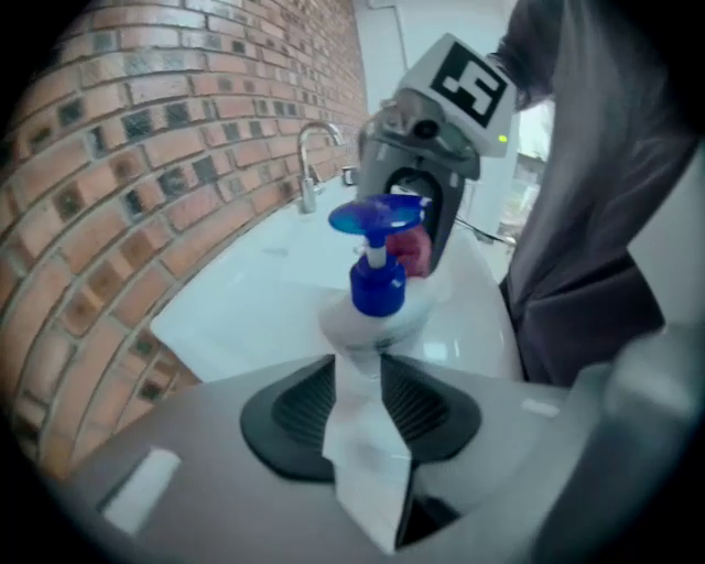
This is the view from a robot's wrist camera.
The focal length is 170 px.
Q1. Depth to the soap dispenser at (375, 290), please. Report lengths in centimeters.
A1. Looks like 8 centimeters.

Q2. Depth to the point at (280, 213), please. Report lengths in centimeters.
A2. Looks like 45 centimeters.

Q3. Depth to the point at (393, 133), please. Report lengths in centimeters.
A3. Looks like 9 centimeters.

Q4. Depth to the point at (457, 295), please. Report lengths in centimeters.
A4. Looks like 23 centimeters.

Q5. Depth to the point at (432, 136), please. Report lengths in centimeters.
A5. Looks like 9 centimeters.

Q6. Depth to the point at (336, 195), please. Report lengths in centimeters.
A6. Looks like 62 centimeters.

